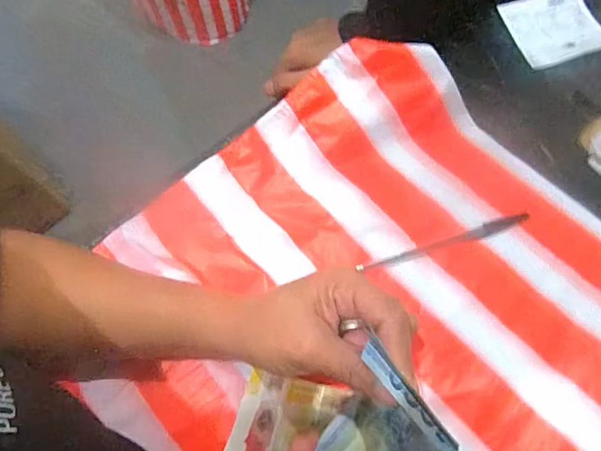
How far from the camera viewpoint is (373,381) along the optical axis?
227 millimetres

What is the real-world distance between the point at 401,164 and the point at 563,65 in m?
0.208

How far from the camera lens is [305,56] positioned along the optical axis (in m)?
0.426

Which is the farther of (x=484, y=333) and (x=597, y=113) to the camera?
(x=597, y=113)

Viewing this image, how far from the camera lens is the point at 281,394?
27.3cm

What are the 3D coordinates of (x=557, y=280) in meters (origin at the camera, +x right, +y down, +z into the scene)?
(0.203, 0.043, 0.341)

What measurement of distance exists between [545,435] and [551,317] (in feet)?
0.284

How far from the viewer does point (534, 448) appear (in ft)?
0.964

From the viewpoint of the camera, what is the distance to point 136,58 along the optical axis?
1.639 metres

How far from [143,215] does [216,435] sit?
17.1 cm

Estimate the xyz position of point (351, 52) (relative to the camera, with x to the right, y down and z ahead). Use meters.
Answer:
(0.042, -0.141, 0.366)

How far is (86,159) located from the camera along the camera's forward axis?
1.618 metres

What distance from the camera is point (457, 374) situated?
1.046 feet

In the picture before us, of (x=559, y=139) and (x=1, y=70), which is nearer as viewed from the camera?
(x=559, y=139)

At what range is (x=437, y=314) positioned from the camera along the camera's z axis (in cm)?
33.4

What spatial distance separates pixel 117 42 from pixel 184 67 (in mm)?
250

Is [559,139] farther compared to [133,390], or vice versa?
[559,139]

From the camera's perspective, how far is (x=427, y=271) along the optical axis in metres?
0.346

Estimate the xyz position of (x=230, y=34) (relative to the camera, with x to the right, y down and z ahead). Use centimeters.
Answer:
(-24.9, -67.6, 159.3)

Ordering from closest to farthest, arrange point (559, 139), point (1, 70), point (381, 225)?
point (381, 225)
point (559, 139)
point (1, 70)

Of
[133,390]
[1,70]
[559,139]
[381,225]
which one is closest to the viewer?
[133,390]

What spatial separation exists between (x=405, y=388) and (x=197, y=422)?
6.71 inches

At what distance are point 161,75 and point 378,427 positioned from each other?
1.649m
